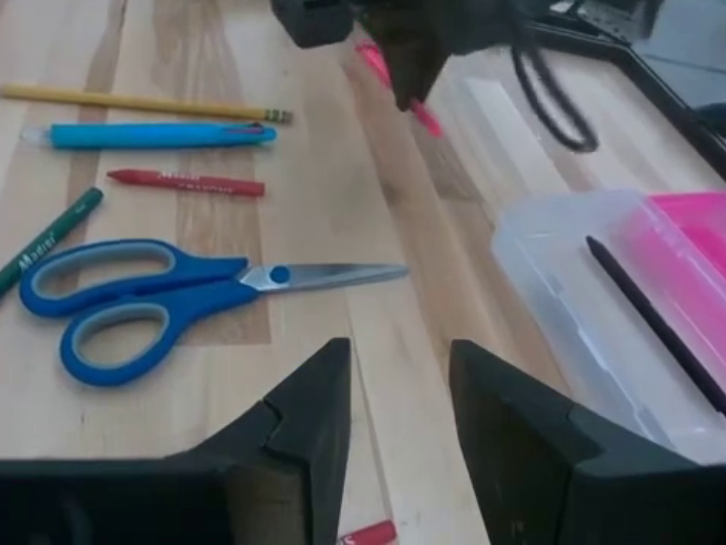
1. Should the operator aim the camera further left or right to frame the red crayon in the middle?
Left
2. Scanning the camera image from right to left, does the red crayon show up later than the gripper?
Yes
